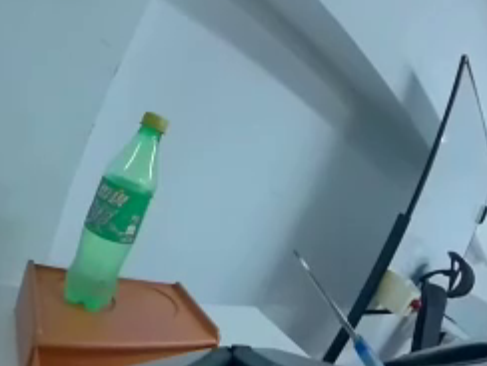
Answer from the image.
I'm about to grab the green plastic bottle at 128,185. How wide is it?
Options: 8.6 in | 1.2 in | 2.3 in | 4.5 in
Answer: 2.3 in
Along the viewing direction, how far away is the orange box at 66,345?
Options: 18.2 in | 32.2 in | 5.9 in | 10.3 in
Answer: 10.3 in
